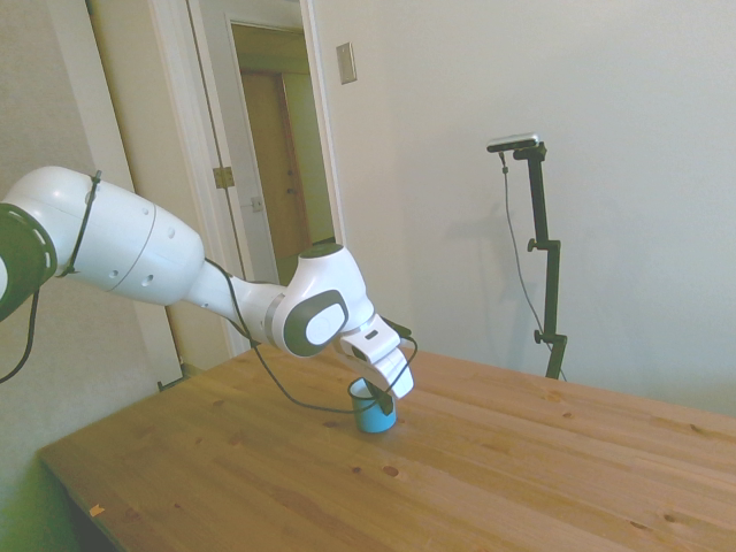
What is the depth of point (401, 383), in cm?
70.5
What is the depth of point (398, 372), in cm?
70.0
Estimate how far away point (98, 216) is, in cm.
43.4
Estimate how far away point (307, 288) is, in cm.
65.0
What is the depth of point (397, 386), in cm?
70.2
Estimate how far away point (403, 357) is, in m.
0.706
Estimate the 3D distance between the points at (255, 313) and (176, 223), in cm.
21.3
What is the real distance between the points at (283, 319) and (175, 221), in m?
0.197
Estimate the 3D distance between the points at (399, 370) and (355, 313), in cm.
11.1
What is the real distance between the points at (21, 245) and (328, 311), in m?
0.365
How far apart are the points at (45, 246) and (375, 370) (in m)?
0.485
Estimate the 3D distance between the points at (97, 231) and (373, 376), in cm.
46.8
